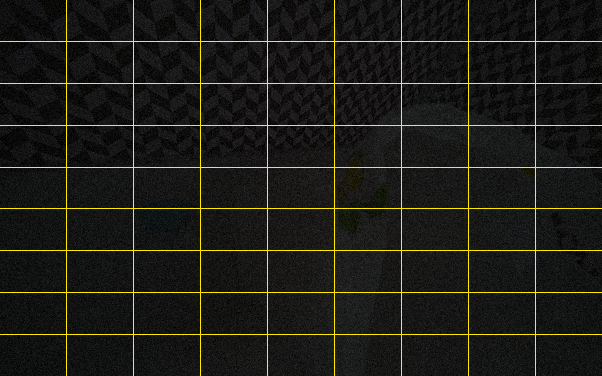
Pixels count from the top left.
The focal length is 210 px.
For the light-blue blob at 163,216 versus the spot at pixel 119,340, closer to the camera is the spot at pixel 119,340.
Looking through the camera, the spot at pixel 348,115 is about 57.1 centimeters away.
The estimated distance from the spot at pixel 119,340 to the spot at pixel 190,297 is 7.2 centimeters.
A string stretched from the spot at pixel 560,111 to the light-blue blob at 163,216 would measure 77.5 centimeters.
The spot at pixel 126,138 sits 39.4 centimeters from the camera.
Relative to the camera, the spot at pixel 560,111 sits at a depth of 41.6 centimeters.
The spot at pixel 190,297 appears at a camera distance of 27.8 centimeters.
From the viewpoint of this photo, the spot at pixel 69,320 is 24.0 centimeters away.
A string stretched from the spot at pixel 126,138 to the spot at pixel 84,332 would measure 27.9 centimeters.
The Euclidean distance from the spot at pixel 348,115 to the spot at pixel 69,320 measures 59.1 centimeters.
